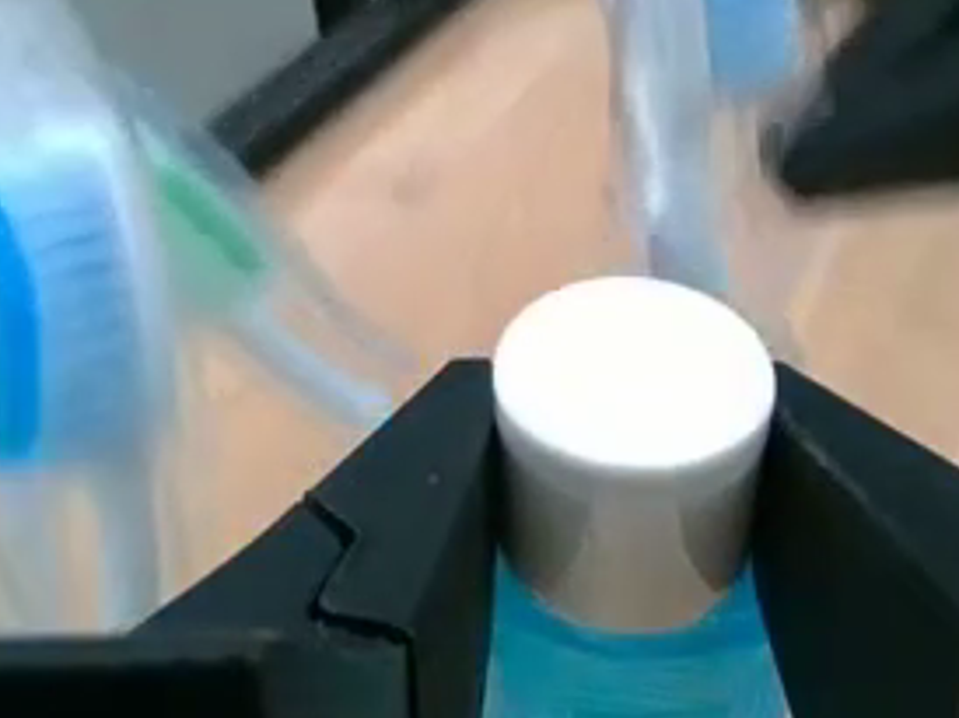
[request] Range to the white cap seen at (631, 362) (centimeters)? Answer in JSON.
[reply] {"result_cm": 9.1}
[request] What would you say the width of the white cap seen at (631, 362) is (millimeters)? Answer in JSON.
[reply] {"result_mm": 19}
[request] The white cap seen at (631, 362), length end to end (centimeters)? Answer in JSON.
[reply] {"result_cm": 2.8}
